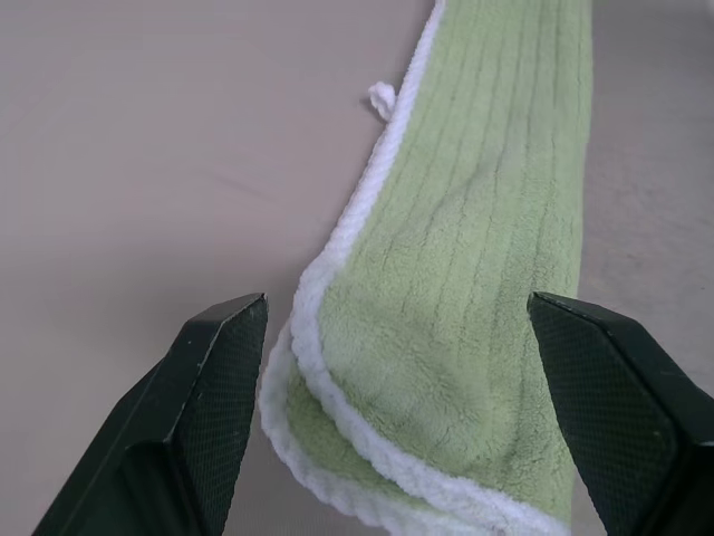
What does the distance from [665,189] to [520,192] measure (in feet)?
0.341

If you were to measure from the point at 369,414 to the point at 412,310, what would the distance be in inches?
1.71

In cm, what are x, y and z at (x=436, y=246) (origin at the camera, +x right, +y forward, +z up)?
(3.1, 17.4, 0.9)

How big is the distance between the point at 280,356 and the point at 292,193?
0.311 ft

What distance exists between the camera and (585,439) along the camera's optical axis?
0.260ft

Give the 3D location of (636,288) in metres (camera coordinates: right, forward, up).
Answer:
(0.128, 0.200, -0.009)

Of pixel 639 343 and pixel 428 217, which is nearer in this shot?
pixel 639 343

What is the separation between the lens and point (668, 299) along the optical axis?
7.83 inches

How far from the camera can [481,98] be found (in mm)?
244

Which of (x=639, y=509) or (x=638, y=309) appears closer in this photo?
(x=639, y=509)

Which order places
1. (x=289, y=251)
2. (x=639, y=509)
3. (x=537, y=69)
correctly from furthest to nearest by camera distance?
1. (x=537, y=69)
2. (x=289, y=251)
3. (x=639, y=509)

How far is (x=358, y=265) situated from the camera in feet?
0.549

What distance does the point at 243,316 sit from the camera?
8.8cm

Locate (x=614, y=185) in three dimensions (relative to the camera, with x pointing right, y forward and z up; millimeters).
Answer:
(139, 237, 45)

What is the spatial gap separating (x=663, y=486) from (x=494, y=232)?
0.441 feet

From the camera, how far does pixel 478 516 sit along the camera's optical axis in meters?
0.112

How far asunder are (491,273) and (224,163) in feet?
0.453

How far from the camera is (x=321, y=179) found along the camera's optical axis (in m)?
0.215

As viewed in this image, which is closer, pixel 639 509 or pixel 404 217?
pixel 639 509

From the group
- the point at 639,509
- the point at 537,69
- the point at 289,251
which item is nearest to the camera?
the point at 639,509

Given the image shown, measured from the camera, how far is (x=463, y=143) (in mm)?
221

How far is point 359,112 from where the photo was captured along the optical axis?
246 mm

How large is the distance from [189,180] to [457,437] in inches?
6.55
